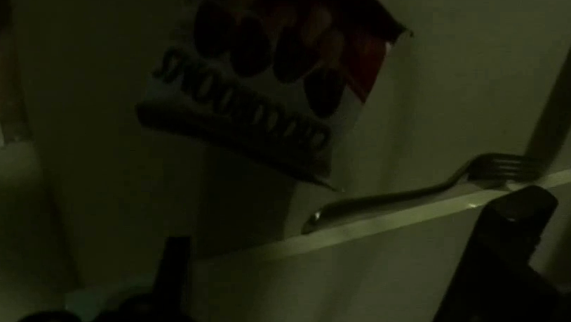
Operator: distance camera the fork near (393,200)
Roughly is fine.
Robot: 34 centimetres
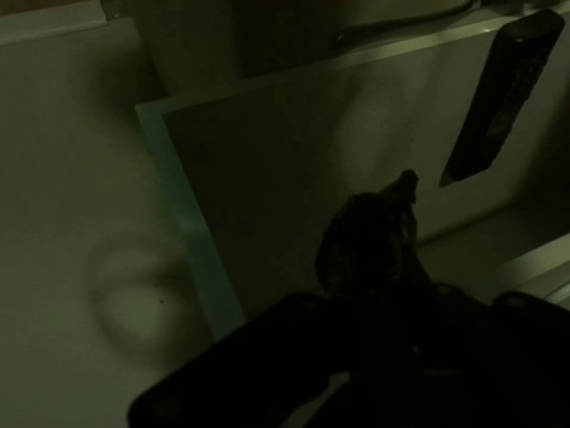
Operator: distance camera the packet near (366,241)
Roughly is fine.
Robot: 15 centimetres
